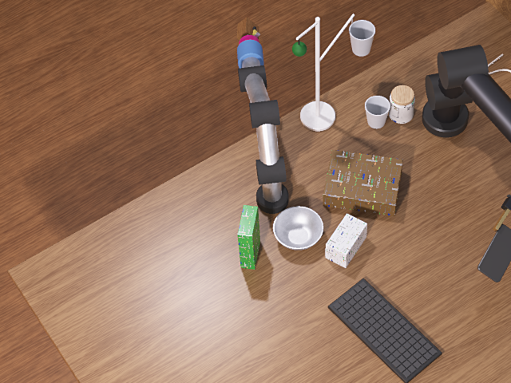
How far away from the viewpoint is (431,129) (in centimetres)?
383.8

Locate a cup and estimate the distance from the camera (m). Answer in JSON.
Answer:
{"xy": [362, 37], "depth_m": 3.825}

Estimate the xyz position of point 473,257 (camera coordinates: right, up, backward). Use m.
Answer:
(0.596, -0.180, -3.625)

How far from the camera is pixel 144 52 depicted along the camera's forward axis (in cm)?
496.0

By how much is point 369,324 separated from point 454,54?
753 mm

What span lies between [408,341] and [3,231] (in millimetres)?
1680

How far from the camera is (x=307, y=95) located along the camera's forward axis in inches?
189.72

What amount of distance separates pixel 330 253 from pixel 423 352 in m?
0.38

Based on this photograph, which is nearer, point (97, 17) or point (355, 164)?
point (355, 164)

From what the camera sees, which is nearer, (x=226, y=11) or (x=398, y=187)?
(x=398, y=187)

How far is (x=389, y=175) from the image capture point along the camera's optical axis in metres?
3.71

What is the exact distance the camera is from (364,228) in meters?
3.61

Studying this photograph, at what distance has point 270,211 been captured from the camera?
12.188ft

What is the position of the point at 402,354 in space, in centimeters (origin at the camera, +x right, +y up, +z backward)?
(38.3, -42.7, -345.7)

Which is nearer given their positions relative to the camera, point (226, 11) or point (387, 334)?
point (387, 334)

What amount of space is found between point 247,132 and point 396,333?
4.720 feet

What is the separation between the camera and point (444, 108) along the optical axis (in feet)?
12.30

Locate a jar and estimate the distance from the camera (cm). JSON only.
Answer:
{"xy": [402, 104], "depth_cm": 380.0}

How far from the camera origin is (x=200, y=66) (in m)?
4.91
